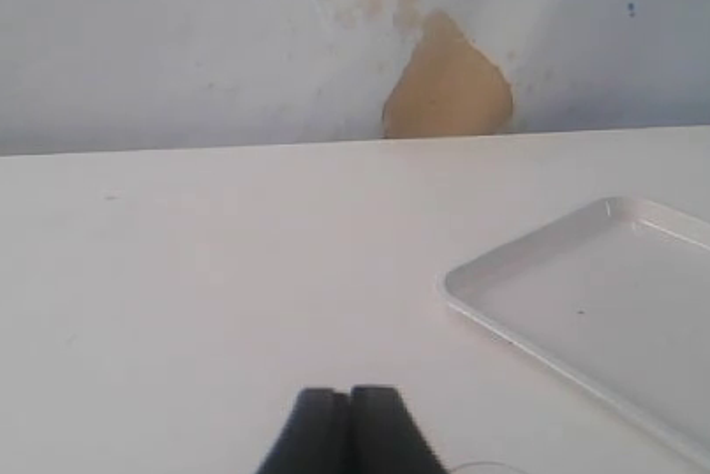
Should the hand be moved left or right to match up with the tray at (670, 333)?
right
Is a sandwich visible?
no
